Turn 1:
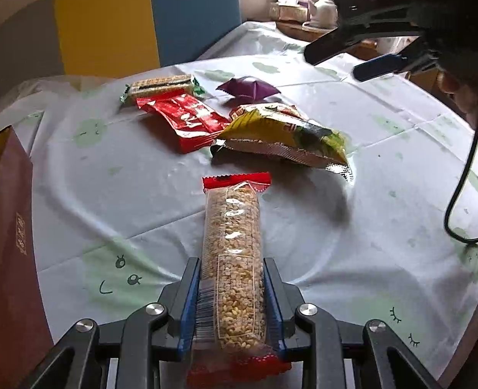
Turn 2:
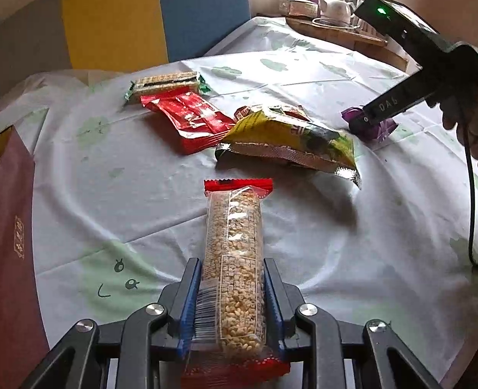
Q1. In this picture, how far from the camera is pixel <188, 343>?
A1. About 7.1 cm.

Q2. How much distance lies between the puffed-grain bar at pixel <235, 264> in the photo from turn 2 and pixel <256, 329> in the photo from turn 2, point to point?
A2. About 3.0 cm.

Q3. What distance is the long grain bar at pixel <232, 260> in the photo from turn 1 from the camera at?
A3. 10.1 cm from the camera.

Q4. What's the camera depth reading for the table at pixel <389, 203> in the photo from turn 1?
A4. About 16.8 cm.

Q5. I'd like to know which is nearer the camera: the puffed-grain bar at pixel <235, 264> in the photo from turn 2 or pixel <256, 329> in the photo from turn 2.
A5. It looks like pixel <256, 329> in the photo from turn 2 is nearer.

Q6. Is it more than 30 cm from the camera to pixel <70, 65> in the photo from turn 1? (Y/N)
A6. Y.

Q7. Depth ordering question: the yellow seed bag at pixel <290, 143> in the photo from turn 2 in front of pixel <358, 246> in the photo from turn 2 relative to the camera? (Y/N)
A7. N.

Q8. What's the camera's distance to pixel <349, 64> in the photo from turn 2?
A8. The depth is 43.3 cm.

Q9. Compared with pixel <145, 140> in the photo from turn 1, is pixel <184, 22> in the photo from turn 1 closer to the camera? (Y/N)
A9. N.

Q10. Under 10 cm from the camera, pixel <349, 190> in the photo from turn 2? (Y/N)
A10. N.

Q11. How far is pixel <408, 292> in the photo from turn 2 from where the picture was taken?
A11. Depth: 11.4 cm.

